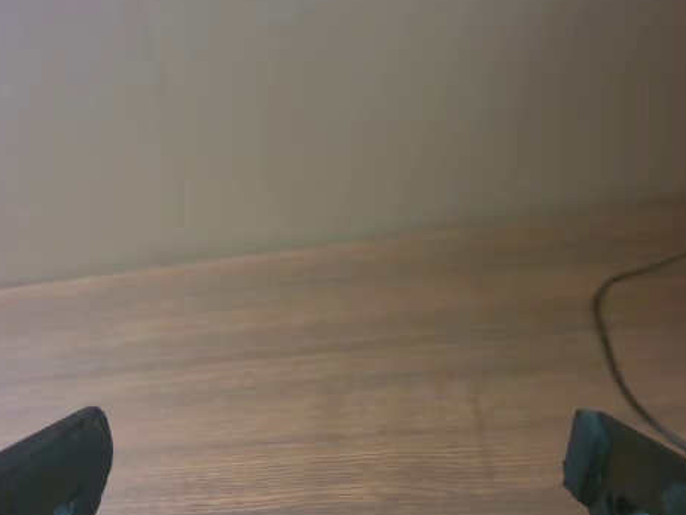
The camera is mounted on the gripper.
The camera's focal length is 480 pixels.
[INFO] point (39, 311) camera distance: 59.8 cm
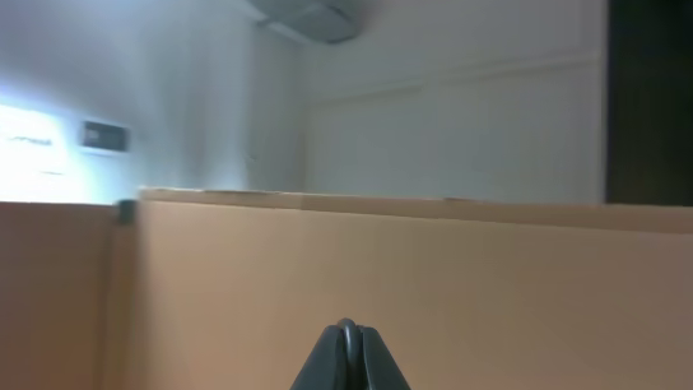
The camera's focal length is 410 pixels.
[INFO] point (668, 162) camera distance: 149.5 cm
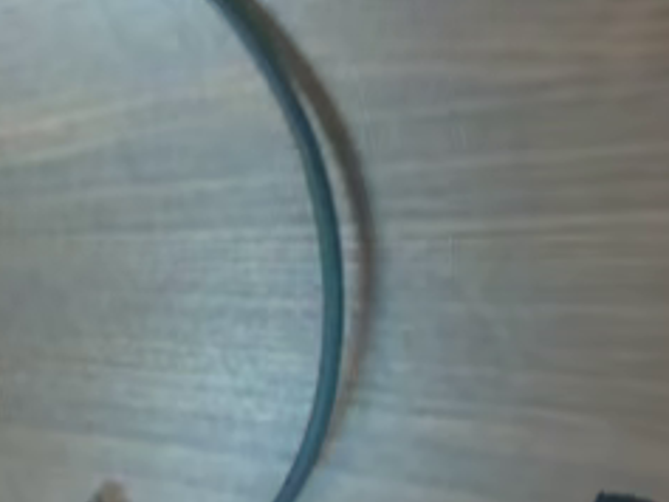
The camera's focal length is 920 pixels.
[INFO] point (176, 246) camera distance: 20.3 cm
